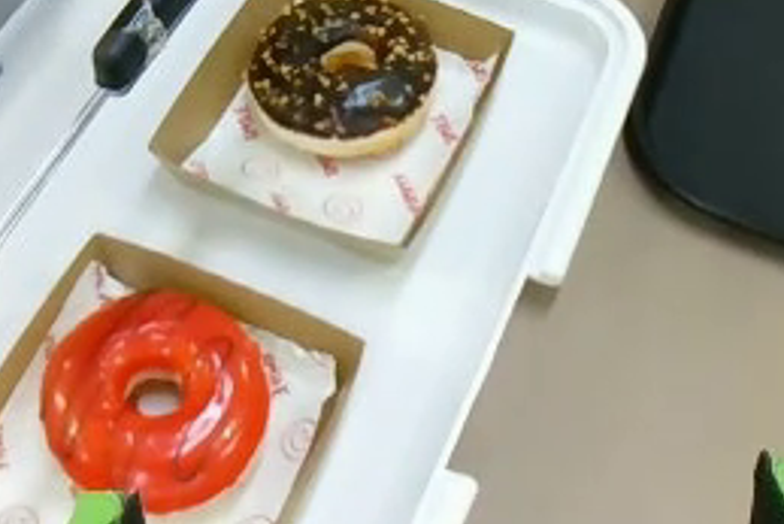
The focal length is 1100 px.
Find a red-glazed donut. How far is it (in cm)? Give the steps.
Pixel: (189, 455)
Edge pixels: (50, 361), (260, 437)
Size in the image = sqrt((260 - 50)^2 + (437 - 361)^2) = 223 px
Real size ≈ 9.2 cm
Distance from the camera = focal length * real size / size in the image = 1100 * 9.2 / 223 = 45.4 cm
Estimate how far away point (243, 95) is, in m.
0.550
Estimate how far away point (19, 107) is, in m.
0.336
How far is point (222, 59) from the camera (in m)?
0.538
